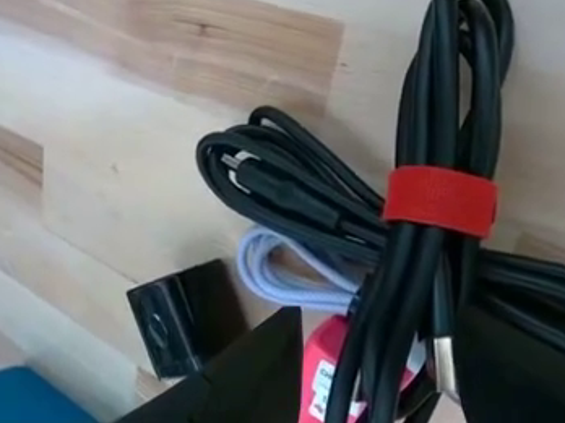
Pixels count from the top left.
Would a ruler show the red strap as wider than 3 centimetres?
no

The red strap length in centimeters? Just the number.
2.6

